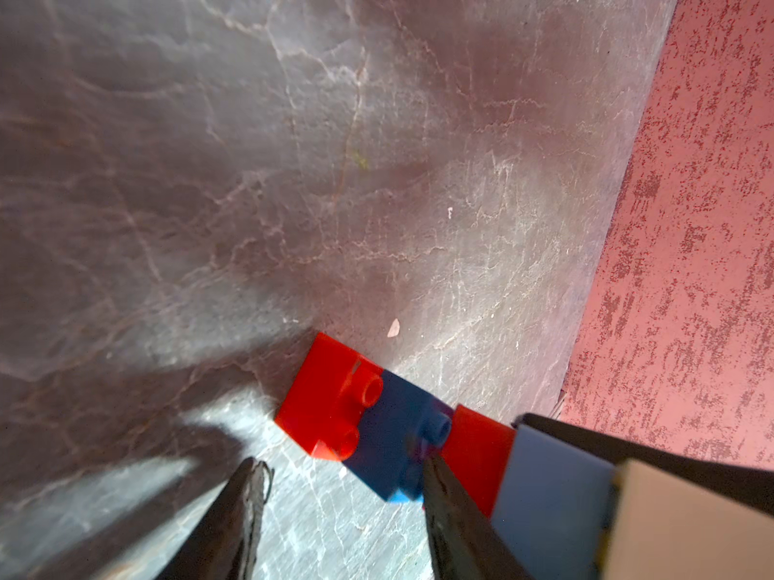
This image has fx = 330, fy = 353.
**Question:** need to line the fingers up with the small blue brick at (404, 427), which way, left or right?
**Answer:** right

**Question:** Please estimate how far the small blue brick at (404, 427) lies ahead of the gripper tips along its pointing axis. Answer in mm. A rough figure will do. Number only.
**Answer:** 8

